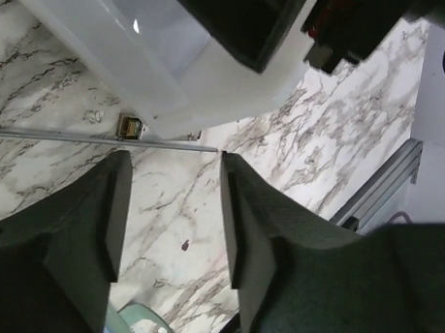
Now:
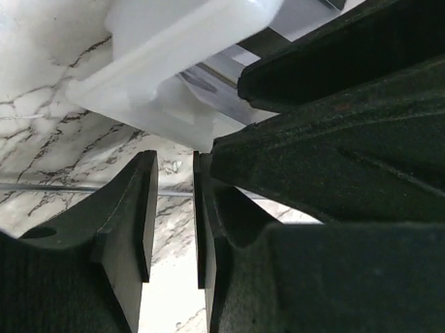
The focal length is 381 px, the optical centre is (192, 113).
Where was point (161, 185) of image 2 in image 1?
[86, 134]
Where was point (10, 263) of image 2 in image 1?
on the gripper
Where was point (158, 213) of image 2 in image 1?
[86, 161]
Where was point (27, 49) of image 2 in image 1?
out of view
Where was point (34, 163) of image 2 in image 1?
out of view
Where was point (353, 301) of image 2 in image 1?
on the gripper
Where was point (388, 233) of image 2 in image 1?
on the gripper
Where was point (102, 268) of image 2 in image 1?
on the gripper
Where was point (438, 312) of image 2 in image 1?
on the gripper
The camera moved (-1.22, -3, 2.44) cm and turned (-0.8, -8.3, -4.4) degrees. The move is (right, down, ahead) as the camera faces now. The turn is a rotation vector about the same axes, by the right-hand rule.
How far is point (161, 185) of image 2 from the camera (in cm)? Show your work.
Match in image 1: (86, 134)
Lens distortion: small
With the camera's turn undone = (86, 134) rotated by (0.8, 8.3, 4.4) degrees = (142, 122)
Disparity in y = 122 − 185 = -63 px
Pixels from centre = 122 − 113 = 9 px
Depth = (focal length × move down − pixels from centre × move ahead) / disparity = (381 × (-3) − 9 × 2.44) / (-63) = (-1143 − 21.96) / (-63) = -1164.96 / (-63) = 18.5 cm
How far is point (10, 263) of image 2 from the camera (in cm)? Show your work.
Match in image 1: it moves with the camera, so can't triangulate
Estimated depth ≈ 4.0 cm
